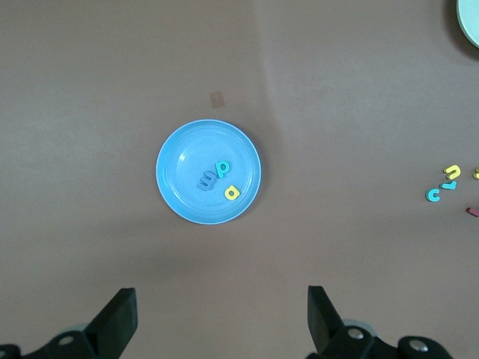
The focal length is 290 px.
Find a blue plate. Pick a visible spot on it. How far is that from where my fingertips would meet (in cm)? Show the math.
Where the fingertips would meet: pixel (223, 292), depth ≈ 16.4 cm
Blue plate: pixel (210, 146), depth ≈ 55.6 cm
Ahead = object depth - fingertip depth = 55.6 - 16.4 = 39.2 cm
Right of the fingertips ≈ -4.9 cm
Down from the fingertips ≈ -13.2 cm
Straight-line distance = √(ahead² + right² + down²) = √(39.2² + (-4.9)² + (-13.2)²) = 41.7 cm
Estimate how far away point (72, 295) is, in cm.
60.3
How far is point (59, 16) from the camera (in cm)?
54.2
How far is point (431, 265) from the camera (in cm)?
57.7
